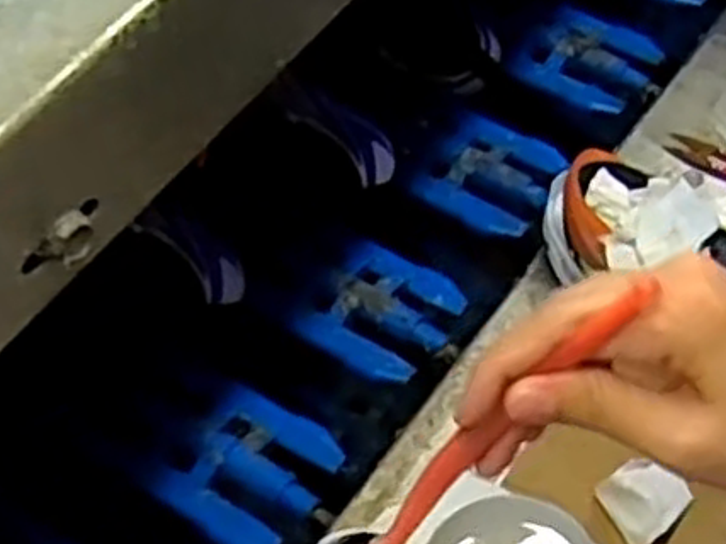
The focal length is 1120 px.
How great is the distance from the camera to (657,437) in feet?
1.074

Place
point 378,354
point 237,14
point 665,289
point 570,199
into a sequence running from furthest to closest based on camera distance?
point 378,354
point 570,199
point 237,14
point 665,289

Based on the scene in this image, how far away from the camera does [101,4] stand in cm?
35.5

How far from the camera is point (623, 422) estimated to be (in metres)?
0.332

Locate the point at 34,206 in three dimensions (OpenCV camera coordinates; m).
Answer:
(-0.100, -0.020, 0.360)

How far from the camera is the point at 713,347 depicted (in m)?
0.316

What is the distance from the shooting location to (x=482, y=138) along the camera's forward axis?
33.12 inches

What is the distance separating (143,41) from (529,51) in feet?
1.861

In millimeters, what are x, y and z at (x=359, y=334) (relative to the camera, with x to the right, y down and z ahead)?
(-2, 42, 762)

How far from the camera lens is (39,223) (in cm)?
36.7

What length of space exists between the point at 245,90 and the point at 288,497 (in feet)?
1.111

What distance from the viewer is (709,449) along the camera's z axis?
321 mm

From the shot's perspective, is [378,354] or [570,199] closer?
[570,199]

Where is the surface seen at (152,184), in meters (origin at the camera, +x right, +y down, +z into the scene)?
(-0.073, -0.031, 0.407)

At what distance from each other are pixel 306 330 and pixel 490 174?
0.180 m

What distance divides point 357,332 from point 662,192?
224mm

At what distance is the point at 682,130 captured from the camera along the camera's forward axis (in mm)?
792

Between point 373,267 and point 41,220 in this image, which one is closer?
point 41,220

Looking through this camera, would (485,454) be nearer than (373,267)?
Yes

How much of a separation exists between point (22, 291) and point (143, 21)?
95mm

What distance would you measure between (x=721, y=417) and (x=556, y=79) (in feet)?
1.931

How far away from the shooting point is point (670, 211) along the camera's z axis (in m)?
0.672

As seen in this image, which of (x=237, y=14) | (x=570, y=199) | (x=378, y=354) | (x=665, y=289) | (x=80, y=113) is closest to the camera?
(x=665, y=289)
